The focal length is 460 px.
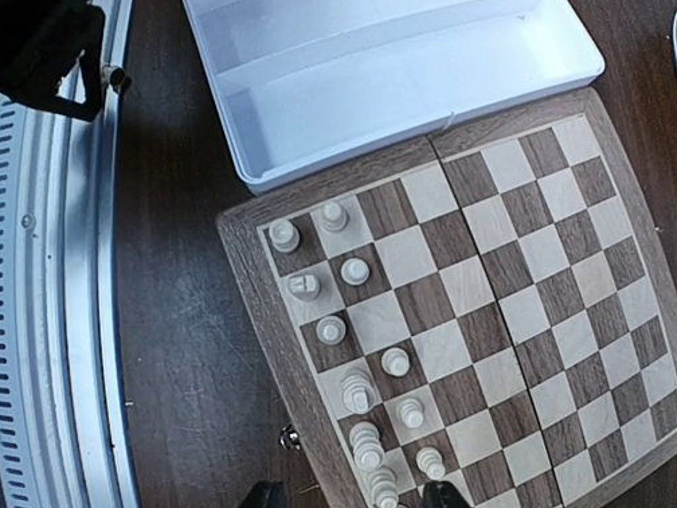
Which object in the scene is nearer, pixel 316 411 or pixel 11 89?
pixel 11 89

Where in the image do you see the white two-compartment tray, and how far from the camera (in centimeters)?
(380, 36), 30.0 centimeters

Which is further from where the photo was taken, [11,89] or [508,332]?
[508,332]

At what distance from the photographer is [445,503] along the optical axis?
0.260 ft

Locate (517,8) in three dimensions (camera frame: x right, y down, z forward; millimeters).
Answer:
(143, -197, 311)

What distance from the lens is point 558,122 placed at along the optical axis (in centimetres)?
28.4

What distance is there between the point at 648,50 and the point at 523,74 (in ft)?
0.502

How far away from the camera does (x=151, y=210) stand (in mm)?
296

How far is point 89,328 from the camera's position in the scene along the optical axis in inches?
11.24

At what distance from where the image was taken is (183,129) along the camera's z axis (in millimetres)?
303

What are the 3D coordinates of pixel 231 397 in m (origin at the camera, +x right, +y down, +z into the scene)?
(-0.070, 0.093, 0.283)

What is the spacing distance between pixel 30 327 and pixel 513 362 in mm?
338

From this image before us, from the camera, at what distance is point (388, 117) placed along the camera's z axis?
30.1 centimetres

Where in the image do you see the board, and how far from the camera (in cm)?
(515, 251), 27.2 cm

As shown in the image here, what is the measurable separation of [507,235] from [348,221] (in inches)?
3.94

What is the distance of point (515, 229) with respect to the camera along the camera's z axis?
27.4cm

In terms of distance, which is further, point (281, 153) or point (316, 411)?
point (281, 153)

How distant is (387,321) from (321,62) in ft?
0.605

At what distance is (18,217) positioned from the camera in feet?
0.952
